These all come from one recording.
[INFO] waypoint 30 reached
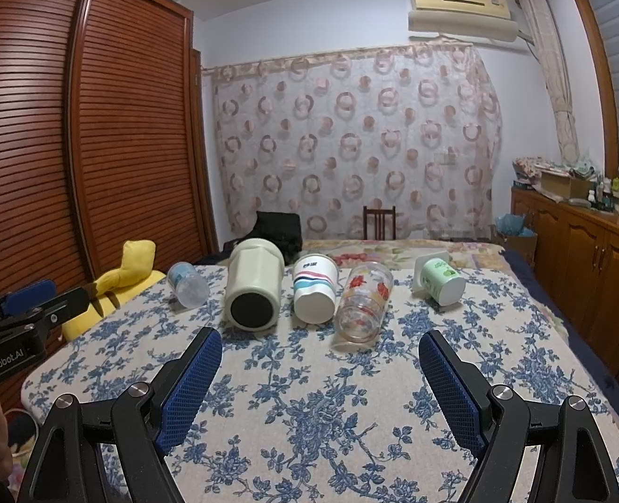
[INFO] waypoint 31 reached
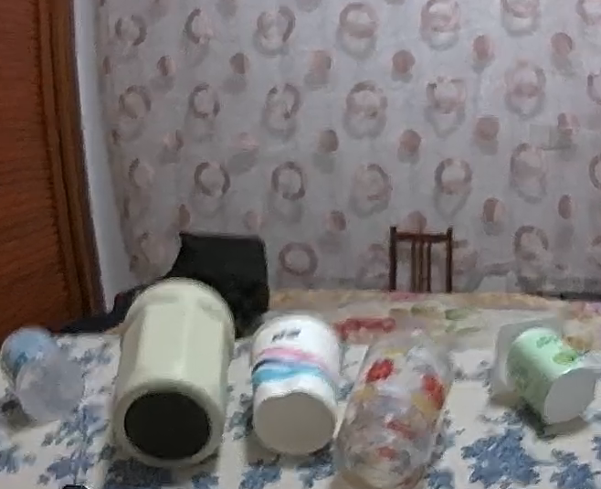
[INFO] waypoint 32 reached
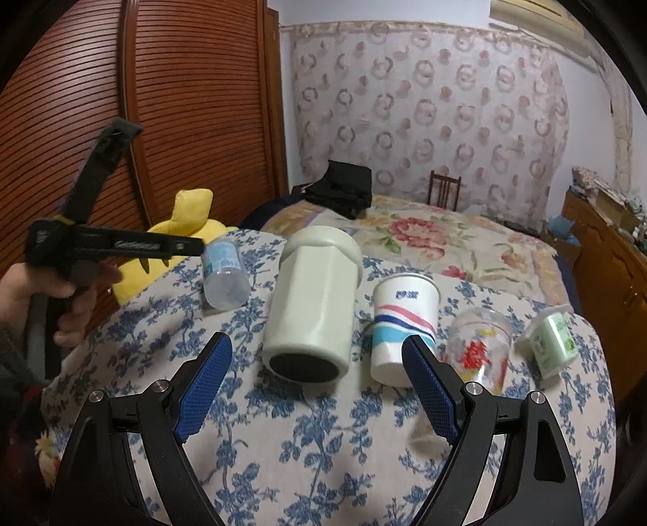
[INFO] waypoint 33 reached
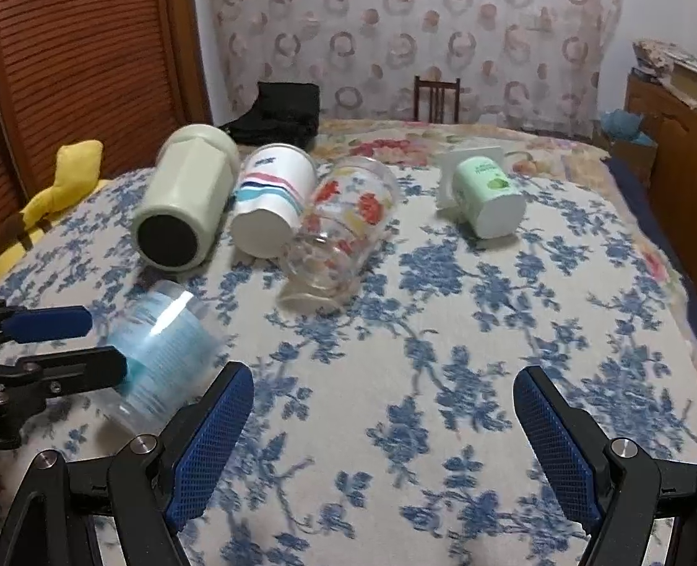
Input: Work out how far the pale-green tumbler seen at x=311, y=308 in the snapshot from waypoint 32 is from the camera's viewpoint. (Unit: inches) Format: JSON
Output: {"answer_in": 7.1}
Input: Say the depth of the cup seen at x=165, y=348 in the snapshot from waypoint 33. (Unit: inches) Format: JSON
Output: {"answer_in": 6.8}
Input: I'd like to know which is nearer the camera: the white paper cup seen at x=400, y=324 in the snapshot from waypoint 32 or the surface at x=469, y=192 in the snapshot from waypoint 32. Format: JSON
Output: {"answer": "white paper cup seen at x=400, y=324 in the snapshot from waypoint 32"}
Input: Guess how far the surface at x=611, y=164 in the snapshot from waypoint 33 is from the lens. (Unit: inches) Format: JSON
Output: {"answer_in": 38.8}
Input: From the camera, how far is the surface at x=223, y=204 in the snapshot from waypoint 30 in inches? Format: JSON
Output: {"answer_in": 93.6}
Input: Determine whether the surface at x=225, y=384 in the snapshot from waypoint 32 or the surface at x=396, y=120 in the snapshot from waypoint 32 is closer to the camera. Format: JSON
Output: {"answer": "surface at x=225, y=384 in the snapshot from waypoint 32"}
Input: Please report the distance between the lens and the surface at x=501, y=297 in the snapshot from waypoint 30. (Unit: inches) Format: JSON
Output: {"answer_in": 14.1}
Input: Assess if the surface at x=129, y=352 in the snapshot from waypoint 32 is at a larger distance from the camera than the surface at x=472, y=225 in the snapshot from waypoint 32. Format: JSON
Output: {"answer": false}
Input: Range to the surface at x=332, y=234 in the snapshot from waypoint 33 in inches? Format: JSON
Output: {"answer_in": 9.4}
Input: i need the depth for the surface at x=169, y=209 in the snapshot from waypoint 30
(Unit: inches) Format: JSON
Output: {"answer_in": 46.2}
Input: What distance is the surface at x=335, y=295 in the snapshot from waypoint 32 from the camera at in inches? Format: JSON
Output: {"answer_in": 7.6}
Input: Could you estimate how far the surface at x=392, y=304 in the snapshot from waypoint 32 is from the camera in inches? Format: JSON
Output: {"answer_in": 7.8}
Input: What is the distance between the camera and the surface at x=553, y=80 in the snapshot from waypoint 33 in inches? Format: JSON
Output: {"answer_in": 61.1}
